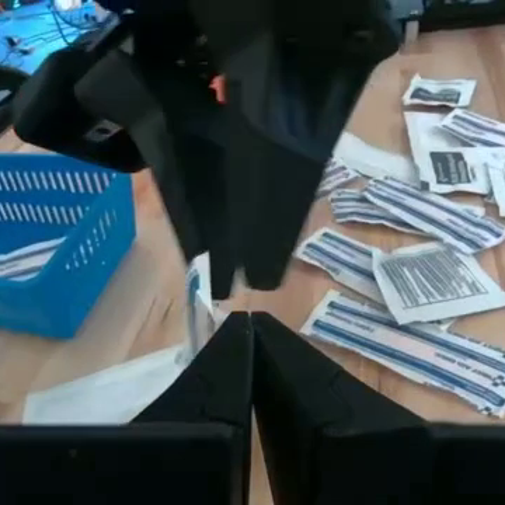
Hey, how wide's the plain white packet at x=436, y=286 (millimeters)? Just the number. 53
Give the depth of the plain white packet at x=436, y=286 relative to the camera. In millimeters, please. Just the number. 226
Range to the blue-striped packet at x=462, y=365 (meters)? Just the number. 0.194
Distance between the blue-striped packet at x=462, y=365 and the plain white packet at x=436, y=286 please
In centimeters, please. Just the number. 4.5
